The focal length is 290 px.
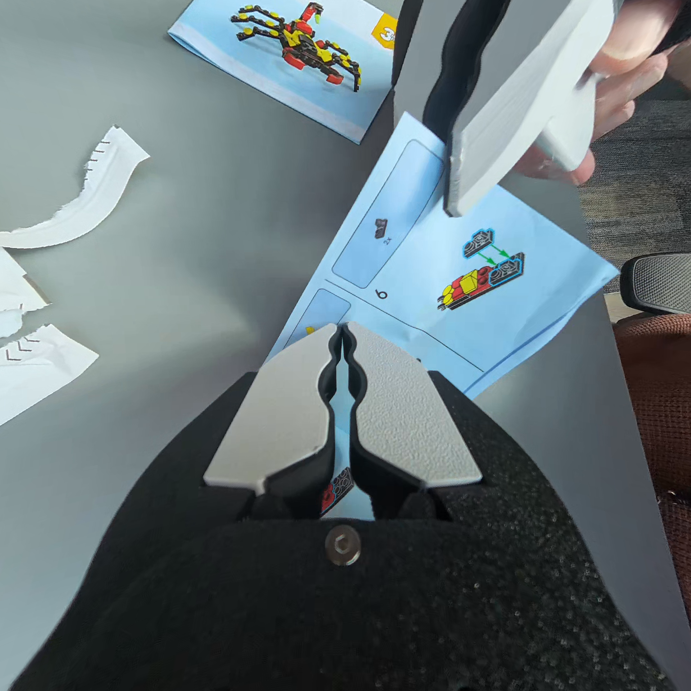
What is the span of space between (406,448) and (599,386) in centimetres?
19.1

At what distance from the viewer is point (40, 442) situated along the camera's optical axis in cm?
14.5

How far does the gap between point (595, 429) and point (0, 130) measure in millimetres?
393

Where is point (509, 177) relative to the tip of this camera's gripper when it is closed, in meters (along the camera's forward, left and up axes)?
(0.060, -0.115, 0.108)

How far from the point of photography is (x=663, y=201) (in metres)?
1.134

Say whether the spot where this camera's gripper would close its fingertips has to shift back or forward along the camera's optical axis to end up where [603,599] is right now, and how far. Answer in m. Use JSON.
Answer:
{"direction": "back", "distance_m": 0.097}

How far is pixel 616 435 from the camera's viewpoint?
185 millimetres

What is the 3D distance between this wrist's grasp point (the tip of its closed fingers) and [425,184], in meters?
0.069

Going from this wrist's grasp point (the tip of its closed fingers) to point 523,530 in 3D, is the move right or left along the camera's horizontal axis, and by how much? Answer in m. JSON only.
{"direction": "right", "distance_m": 0.034}

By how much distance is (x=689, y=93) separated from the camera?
1.218m

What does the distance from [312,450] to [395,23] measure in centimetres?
29.2

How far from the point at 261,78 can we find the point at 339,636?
264 millimetres

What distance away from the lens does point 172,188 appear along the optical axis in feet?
0.561

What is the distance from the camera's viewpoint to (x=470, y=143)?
0.279 feet

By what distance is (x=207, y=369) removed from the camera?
0.160 meters

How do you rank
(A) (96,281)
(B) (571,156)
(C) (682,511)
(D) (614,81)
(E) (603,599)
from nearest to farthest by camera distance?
(E) (603,599) < (B) (571,156) < (D) (614,81) < (A) (96,281) < (C) (682,511)

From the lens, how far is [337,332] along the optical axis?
0.116 metres

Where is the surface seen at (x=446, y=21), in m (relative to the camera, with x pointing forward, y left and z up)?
(0.099, -0.035, 0.111)

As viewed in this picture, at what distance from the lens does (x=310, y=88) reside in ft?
0.627

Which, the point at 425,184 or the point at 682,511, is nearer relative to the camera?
the point at 425,184

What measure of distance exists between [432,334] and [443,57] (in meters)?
0.097

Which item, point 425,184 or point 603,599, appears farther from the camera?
point 425,184

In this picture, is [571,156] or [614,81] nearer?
[571,156]

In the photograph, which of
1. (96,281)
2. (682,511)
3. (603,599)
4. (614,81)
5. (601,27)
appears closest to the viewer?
(603,599)

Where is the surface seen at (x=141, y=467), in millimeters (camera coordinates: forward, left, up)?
(149, 105, -63)

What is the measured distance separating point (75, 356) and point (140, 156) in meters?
0.110

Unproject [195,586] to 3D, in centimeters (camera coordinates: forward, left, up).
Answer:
(4.4, 2.3, -3.7)
